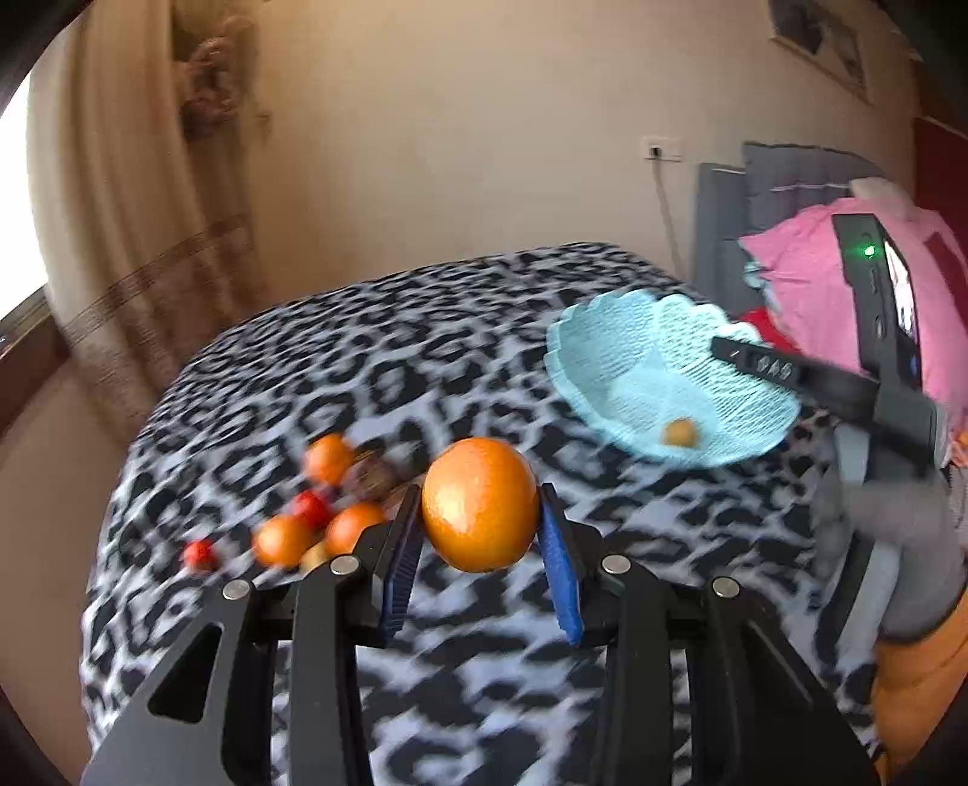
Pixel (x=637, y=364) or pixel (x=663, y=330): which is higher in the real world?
pixel (x=663, y=330)

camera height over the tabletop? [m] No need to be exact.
0.22

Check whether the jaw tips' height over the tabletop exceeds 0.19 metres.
No.

